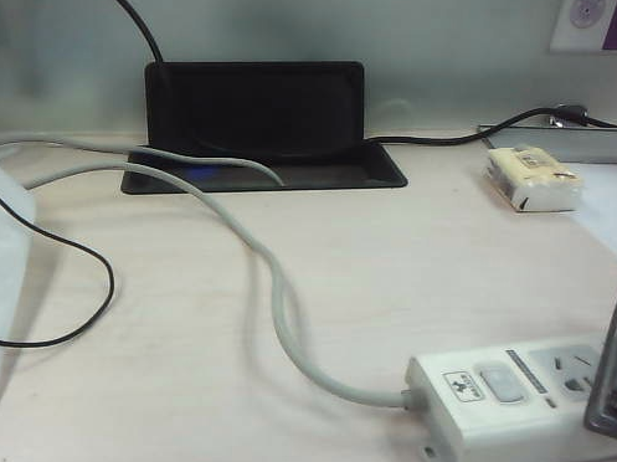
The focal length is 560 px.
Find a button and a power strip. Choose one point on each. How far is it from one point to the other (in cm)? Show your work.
Button: pixel (498, 378), depth ≈ 26.2 cm
Power strip: pixel (502, 409), depth ≈ 24.7 cm
Offset in the image plane ≈ 1.2 cm
Depth offset = 26.2 − 24.7 = 1.5 cm
Straight-line distance = √(offset in the image plane² + depth offset²) = √(1.2² + 1.5²) = 1.9 cm
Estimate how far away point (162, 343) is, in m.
0.33
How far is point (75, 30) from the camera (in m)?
0.56
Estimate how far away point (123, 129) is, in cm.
62.2
